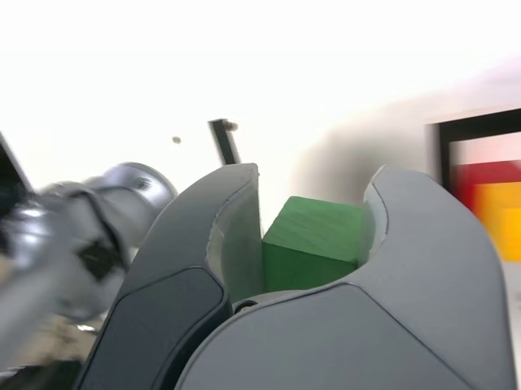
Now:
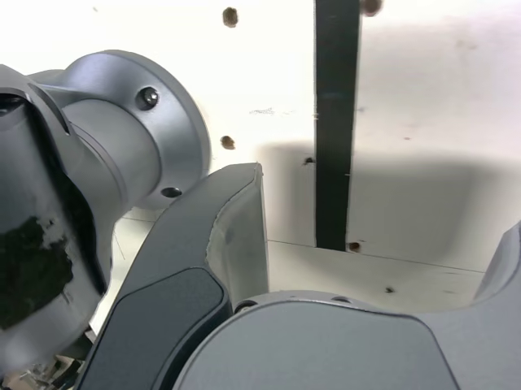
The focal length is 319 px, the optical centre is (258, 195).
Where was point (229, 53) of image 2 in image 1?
[179, 155]
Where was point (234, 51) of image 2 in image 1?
[181, 154]
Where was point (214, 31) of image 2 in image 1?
[170, 147]
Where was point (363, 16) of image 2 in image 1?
[231, 131]
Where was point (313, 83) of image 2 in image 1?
[220, 162]
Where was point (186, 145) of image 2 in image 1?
[166, 203]
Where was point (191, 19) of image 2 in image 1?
[159, 143]
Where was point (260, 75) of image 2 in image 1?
[195, 163]
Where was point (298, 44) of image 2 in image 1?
[208, 147]
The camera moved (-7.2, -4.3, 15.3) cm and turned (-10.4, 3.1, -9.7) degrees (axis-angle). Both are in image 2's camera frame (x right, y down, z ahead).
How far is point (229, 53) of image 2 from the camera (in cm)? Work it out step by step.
In image 1: (179, 155)
Lens distortion: small
Corrected for the turn = (179, 155) rotated by (10.4, -3.1, 9.7) degrees = (170, 78)
Shift in x = 170 - 229 = -59 px
Pixels from centre = 170 - 258 = -88 px
Depth = (focal length * move right - pixels from centre * move ahead) / shift = (319 * (-7.2) - (-88) * 15.3) / (-59) = (-2296.8 - (-1346.4)) / (-59) = -950.4 / (-59) = 16.1 cm
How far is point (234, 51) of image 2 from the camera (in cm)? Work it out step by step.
In image 1: (181, 154)
Lens distortion: small
Corrected for the turn = (181, 154) rotated by (10.4, -3.1, 9.7) degrees = (172, 77)
Shift in x = 172 - 234 = -62 px
Pixels from centre = 172 - 258 = -86 px
Depth = (focal length * move right - pixels from centre * move ahead) / shift = (319 * (-7.2) - (-86) * 15.3) / (-62) = (-2296.8 - (-1315.8)) / (-62) = -981 / (-62) = 15.8 cm
